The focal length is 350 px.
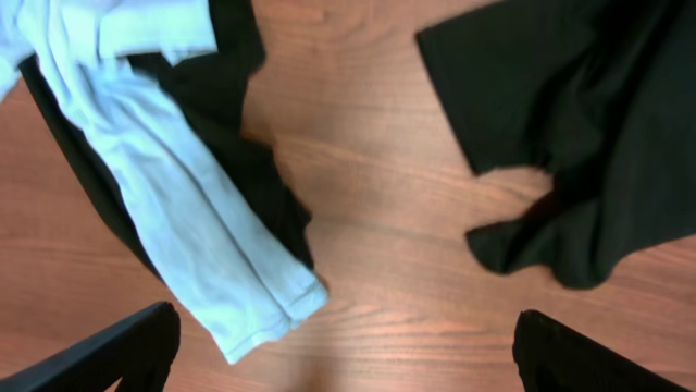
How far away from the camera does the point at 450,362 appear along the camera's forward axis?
0.403 metres

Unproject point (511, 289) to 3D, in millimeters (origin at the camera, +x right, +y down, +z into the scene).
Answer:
(178, 101, 385)

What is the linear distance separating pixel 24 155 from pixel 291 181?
276 mm

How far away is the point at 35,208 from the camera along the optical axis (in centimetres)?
37.1

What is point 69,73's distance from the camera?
0.299 metres

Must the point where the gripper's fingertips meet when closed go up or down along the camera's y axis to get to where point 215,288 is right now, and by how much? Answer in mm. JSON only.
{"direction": "down", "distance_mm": 56}

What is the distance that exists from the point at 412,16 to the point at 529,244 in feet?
0.807

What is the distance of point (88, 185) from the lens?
340 mm

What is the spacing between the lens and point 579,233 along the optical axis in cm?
32.1

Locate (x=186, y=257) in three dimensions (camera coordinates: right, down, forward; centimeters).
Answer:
(-15.9, 5.9, 34.3)

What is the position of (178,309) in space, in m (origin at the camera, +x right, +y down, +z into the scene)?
(-0.190, 0.126, 0.392)

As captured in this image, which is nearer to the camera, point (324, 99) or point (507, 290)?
point (324, 99)

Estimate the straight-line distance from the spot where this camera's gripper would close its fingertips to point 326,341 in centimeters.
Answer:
33.1

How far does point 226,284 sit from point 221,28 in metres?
0.238

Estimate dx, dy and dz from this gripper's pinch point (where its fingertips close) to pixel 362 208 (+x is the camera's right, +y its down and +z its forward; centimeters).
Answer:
(1.5, -2.2, 27.4)

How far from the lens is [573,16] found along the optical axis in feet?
1.081

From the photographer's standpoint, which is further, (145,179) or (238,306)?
(238,306)

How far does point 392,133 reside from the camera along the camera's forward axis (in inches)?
13.93

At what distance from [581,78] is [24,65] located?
1.664 feet

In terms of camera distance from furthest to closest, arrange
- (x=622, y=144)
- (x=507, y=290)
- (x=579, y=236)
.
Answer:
(x=507, y=290)
(x=579, y=236)
(x=622, y=144)

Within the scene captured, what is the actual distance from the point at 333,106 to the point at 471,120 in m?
0.137

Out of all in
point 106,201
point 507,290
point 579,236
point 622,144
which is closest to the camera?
point 622,144

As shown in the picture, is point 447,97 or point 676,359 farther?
point 676,359

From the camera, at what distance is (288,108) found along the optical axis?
34.9 cm

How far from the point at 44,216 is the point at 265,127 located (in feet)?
0.848

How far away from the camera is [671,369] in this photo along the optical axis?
403 mm

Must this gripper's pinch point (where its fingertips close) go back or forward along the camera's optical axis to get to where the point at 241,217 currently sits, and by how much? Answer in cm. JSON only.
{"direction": "forward", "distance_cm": 24.5}
